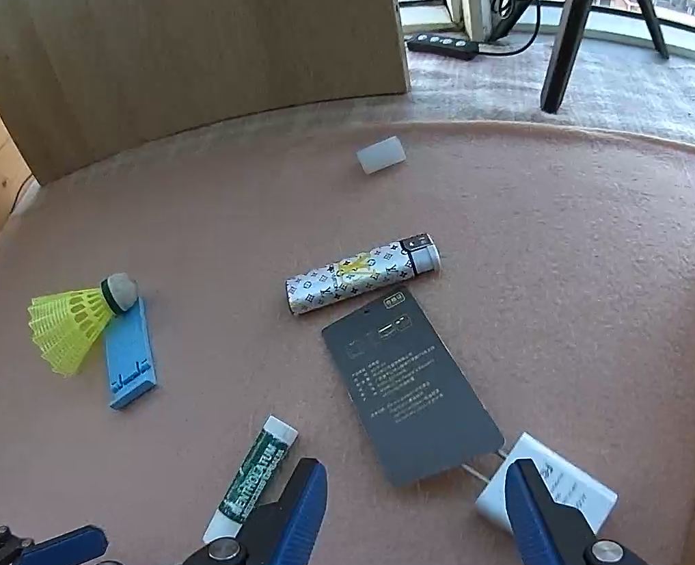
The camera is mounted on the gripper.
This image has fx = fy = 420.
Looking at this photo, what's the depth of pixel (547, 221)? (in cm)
Close to 21.5 cm.
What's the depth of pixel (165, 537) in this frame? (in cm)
Depth: 18.0 cm.
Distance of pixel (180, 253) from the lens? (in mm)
It's roughly 289 mm from the lens.
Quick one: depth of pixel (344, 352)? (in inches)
8.0 in, roughly.
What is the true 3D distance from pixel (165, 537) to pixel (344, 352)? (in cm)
Best guess: 14.1 cm.
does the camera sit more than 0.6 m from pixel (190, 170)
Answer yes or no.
no
